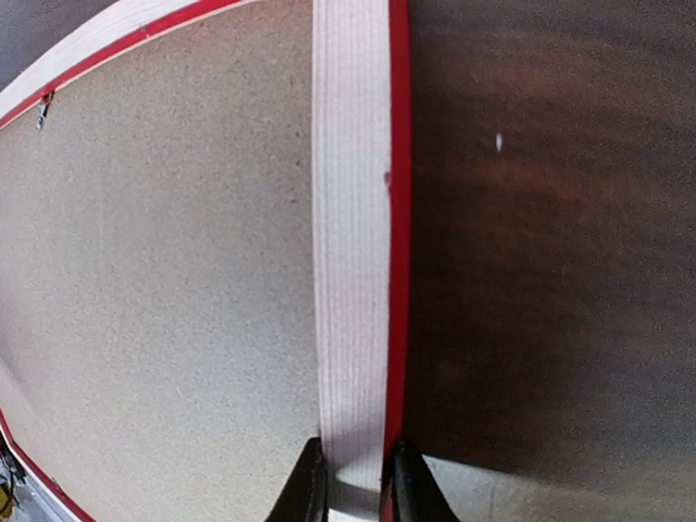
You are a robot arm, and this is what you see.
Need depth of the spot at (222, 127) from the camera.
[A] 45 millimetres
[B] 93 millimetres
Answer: [B] 93 millimetres
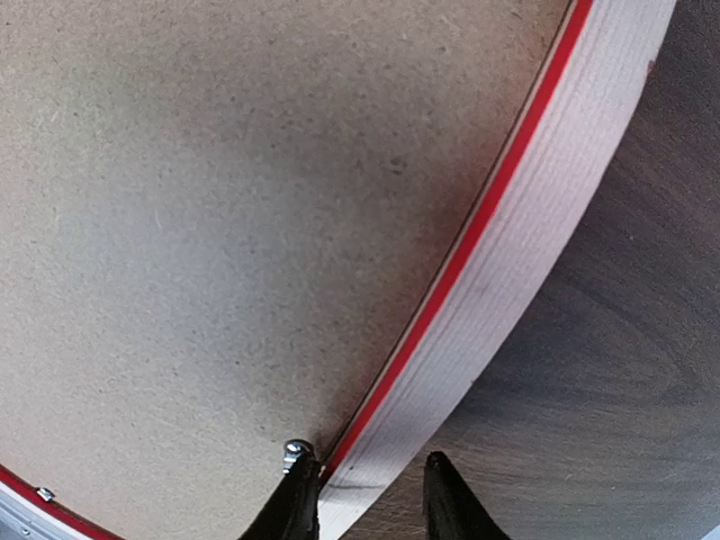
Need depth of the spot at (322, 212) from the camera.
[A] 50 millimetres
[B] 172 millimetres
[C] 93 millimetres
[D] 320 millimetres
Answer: [C] 93 millimetres
